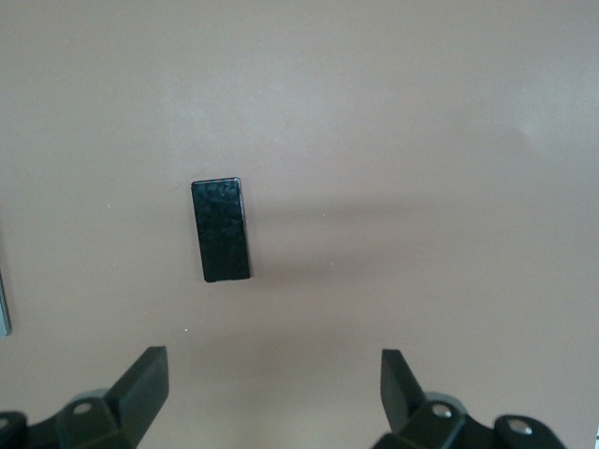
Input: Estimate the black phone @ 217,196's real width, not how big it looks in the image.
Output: Approx. 7.2 cm
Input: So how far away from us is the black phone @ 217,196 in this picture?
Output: Approx. 54.4 cm
